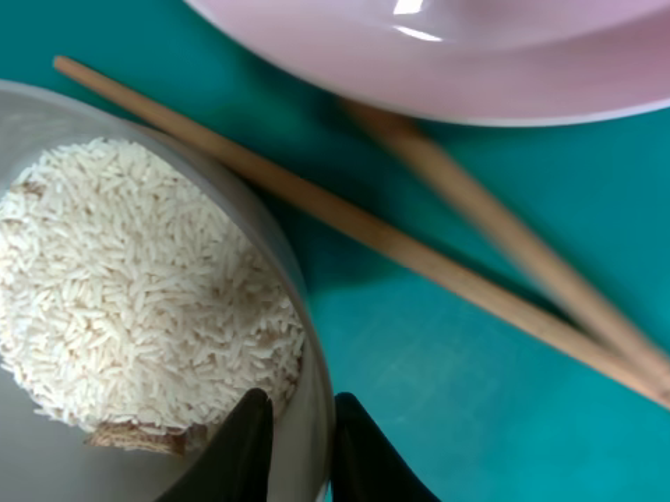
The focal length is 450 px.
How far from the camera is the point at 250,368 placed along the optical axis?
0.125m

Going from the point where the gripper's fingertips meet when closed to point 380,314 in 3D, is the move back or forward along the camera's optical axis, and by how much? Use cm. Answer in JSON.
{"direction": "forward", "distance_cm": 3.3}

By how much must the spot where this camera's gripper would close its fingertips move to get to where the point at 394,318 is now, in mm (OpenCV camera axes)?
(24, -15, 33)

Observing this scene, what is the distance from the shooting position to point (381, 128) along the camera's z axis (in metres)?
0.111

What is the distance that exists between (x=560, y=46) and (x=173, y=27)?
8.8 centimetres

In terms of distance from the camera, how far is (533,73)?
0.099 m

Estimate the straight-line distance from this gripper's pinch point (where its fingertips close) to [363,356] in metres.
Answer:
0.041

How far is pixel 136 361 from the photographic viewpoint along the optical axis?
12.6cm

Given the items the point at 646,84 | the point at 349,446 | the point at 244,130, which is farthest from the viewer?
the point at 244,130

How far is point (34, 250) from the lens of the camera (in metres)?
0.122

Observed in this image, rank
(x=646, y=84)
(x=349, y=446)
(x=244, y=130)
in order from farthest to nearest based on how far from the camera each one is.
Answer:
(x=244, y=130), (x=646, y=84), (x=349, y=446)

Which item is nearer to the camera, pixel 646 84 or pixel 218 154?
pixel 646 84

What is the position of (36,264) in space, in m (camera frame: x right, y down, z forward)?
(-0.085, 0.004, 0.123)

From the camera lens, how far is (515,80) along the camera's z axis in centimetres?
9.8

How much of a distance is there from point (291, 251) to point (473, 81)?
6.0cm

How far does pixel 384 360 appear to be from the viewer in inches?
5.18

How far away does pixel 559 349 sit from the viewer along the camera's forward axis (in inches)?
4.92

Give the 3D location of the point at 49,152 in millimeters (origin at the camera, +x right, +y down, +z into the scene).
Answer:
(-78, -27, 117)

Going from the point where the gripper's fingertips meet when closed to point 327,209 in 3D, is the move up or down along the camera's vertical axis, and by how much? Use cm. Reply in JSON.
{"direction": "up", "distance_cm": 4.5}

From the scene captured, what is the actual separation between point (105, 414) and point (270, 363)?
5.3 cm

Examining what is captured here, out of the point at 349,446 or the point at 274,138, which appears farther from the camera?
the point at 274,138

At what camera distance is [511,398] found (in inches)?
5.16

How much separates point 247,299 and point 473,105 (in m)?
0.073

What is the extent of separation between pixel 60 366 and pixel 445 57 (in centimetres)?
13.2

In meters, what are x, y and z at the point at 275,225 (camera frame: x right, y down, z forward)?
(-0.016, -0.007, 0.120)
